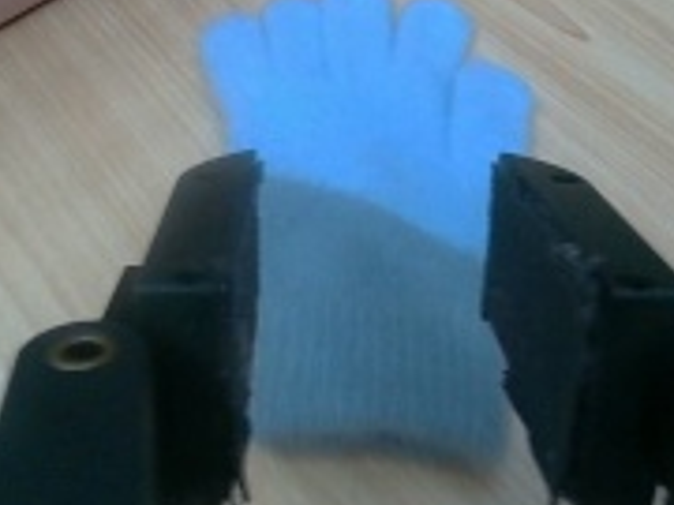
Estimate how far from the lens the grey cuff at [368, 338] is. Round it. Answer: 18 cm
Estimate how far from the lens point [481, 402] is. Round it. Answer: 17 cm
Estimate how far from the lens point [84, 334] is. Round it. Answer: 7 cm
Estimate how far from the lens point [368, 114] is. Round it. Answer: 21 cm
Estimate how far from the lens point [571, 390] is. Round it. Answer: 8 cm
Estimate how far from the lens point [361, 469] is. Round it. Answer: 18 cm
